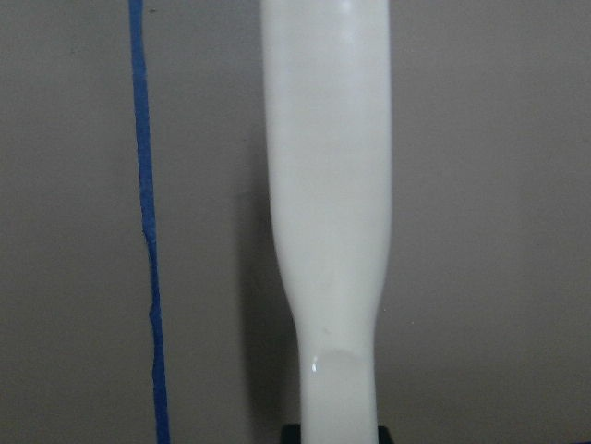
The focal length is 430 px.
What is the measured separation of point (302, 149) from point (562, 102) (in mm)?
300

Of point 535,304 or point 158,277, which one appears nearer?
point 158,277

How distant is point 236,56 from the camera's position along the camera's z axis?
1.026 ft

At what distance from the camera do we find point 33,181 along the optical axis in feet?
1.026

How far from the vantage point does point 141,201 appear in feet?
1.050

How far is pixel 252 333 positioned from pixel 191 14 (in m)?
0.243

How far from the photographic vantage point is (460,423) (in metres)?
0.359

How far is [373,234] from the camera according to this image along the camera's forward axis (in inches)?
5.30

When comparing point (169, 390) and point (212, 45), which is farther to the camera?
point (169, 390)

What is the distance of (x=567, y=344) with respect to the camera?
359mm

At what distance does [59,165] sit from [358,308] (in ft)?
0.892

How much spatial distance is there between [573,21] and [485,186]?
14.3 centimetres

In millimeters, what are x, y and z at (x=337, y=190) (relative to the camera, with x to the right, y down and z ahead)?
(12, -9, 130)

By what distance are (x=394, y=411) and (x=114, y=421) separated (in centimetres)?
22.6

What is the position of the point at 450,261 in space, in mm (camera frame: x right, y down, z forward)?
(123, 33, 344)

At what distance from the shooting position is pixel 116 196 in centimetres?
31.8

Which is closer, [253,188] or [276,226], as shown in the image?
[276,226]

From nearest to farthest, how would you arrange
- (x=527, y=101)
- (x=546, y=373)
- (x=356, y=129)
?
(x=356, y=129) → (x=527, y=101) → (x=546, y=373)

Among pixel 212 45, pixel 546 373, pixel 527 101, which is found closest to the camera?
pixel 212 45

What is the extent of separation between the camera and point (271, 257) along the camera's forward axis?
0.332 meters

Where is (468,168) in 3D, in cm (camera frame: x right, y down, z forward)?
(13.5, -4.1, 33.6)

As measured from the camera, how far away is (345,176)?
0.130 m

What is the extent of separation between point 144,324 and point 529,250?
1.027 ft
